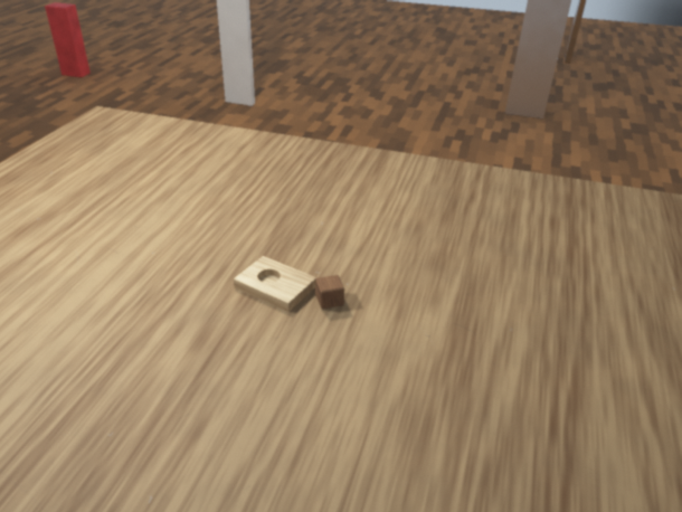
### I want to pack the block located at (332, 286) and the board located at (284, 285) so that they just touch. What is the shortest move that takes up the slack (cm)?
0.8

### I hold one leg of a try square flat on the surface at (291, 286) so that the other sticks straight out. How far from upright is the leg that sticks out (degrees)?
0

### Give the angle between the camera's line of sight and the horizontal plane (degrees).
35

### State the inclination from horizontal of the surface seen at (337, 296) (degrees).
90

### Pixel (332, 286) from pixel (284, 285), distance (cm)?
5.2

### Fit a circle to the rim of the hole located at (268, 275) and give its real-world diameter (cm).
2.4

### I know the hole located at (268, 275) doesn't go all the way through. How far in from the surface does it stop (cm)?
0.8

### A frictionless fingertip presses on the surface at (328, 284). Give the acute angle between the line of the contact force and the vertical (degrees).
2

